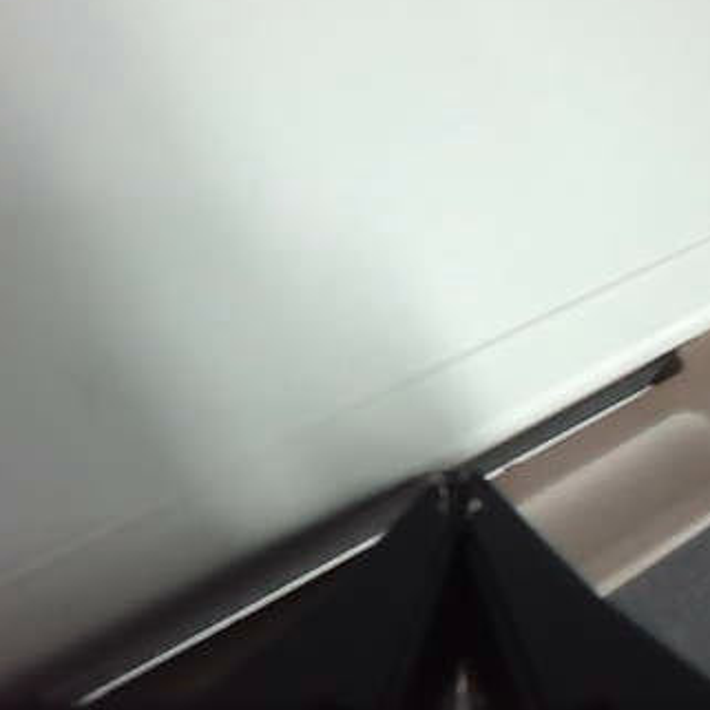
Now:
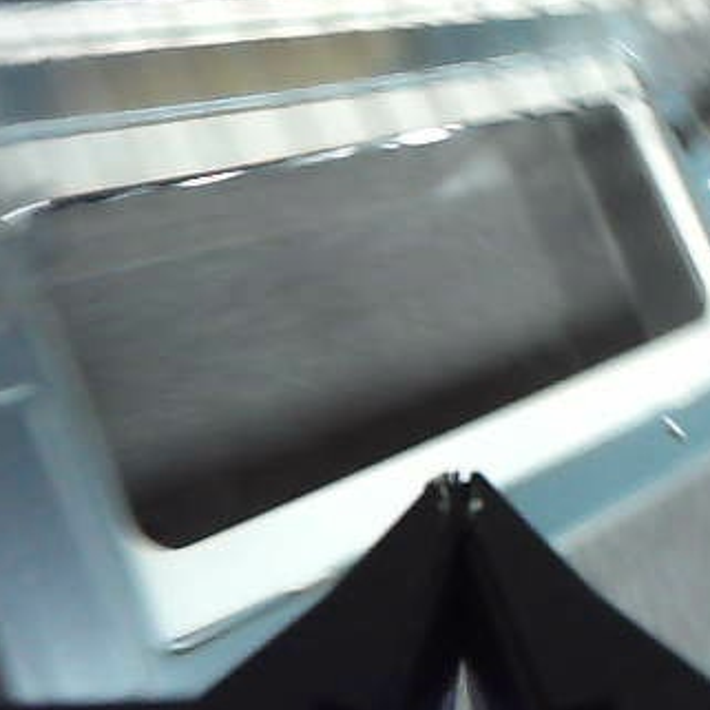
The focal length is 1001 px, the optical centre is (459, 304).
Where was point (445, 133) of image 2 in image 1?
hidden
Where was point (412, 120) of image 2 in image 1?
hidden
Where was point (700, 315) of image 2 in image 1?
out of view
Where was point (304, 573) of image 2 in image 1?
out of view
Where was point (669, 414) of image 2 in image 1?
out of view
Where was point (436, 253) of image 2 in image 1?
out of view
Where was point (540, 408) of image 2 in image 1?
out of view
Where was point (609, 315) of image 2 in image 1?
out of view
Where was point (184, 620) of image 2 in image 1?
out of view
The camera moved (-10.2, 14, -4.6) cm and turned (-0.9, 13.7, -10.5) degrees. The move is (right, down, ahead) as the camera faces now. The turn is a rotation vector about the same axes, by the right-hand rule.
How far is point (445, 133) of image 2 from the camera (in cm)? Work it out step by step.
Same point in image 1: hidden, so can't triangulate
Depth by eye ≈ 36.8 cm
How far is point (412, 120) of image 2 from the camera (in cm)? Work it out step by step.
Same point in image 1: hidden, so can't triangulate
Depth by eye ≈ 35.7 cm
